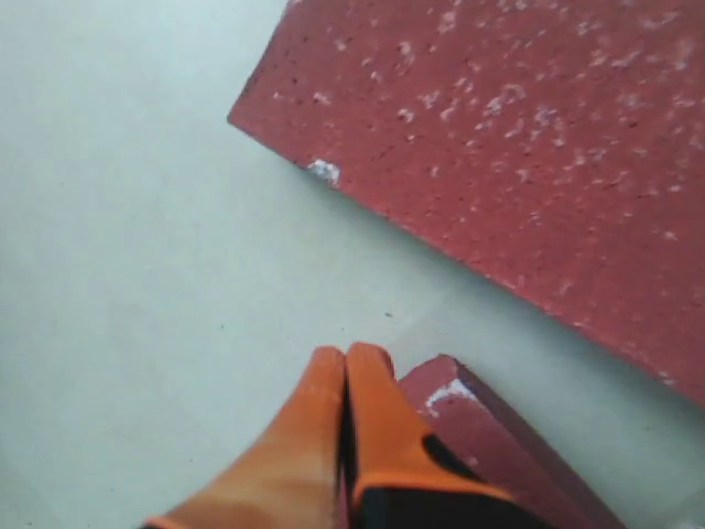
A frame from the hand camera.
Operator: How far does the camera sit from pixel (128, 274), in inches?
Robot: 10.1
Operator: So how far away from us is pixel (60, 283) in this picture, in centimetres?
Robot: 26.2
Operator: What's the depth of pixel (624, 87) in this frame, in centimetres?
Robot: 17.4
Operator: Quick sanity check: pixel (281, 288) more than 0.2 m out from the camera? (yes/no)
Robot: Yes.
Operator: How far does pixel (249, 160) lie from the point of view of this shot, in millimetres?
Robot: 243
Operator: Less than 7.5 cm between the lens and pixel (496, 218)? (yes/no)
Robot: No.
